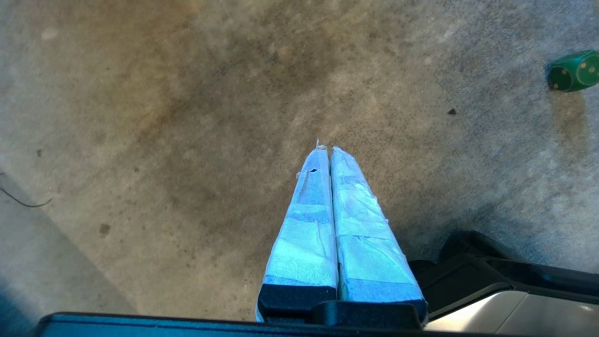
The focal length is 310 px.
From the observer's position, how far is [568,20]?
47.9 centimetres

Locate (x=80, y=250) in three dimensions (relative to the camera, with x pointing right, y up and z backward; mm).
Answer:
(-424, -149, -578)

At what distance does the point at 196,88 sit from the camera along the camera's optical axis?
50.7cm

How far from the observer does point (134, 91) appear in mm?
508

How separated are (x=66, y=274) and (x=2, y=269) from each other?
0.401 ft

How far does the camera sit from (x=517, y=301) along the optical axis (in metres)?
0.311

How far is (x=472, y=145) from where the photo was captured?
0.526m

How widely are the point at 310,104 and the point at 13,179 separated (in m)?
0.556

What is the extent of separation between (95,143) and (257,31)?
1.131 feet

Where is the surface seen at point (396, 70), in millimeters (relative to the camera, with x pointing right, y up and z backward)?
(160, 169, -498)

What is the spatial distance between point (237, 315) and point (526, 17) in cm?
73.6

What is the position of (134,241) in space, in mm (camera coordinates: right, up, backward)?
(-316, -132, -572)

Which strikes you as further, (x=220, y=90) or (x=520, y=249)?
(x=520, y=249)

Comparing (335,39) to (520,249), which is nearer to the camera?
(335,39)

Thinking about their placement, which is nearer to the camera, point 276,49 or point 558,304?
point 558,304

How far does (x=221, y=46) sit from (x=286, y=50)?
106 millimetres

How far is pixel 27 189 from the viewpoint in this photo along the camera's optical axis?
55.1 cm

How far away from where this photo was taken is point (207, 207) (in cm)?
55.5

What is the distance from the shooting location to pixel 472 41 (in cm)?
48.7

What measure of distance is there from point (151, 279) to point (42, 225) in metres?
0.226

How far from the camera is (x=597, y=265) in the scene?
0.577 meters

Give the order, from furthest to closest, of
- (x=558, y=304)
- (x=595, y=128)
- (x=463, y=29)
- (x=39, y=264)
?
(x=39, y=264) → (x=595, y=128) → (x=463, y=29) → (x=558, y=304)

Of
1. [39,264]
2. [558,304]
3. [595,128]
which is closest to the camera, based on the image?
[558,304]
